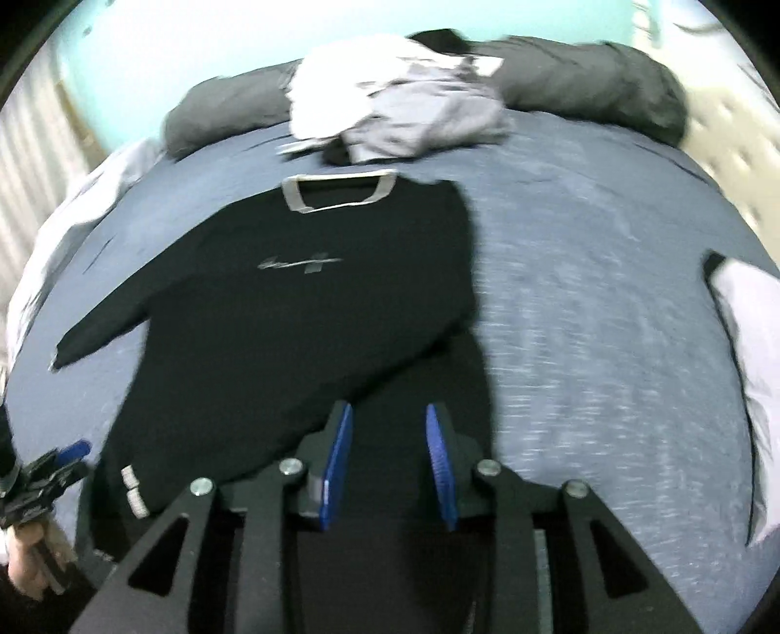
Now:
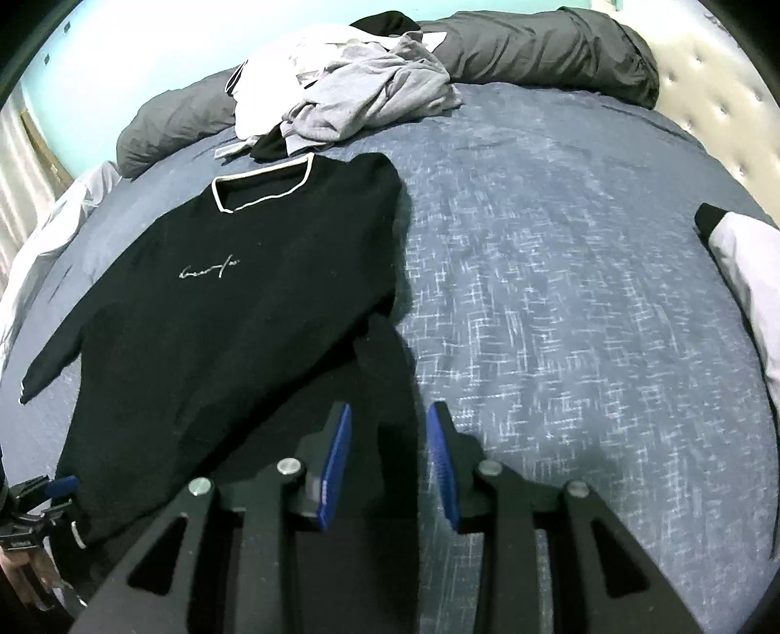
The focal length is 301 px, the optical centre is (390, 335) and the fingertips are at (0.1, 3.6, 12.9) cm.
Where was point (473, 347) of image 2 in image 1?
[527, 352]
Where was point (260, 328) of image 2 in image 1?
[340, 327]
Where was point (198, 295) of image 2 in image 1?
[274, 287]
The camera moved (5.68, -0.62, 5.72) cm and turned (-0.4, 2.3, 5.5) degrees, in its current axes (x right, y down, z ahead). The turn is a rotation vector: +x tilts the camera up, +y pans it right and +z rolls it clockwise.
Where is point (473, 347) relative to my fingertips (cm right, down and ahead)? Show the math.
Same point in image 1: (527, 352)
Lens distortion: too large to triangulate
Depth by eye ~ 19.3 cm
Right of the camera ~ 5.5 cm
Down from the camera ~ 0.8 cm
Offset = (right, down, depth) - fingertips = (5.5, 0.8, 19.3) - (0.1, 3.6, 12.9) = (5.4, -2.8, 6.4) cm
Between the fingers? no
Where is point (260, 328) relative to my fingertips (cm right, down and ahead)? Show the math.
Same point in image 1: (340, 327)
Lens distortion: too large to triangulate
Depth by eye ~ 20.9 cm
Right of the camera ~ -9.6 cm
Down from the camera ~ -0.5 cm
Offset = (right, down, depth) - fingertips = (-9.6, -0.5, 20.9) - (0.1, 3.6, 12.9) = (-9.7, -4.1, 8.0) cm
Between the fingers? no
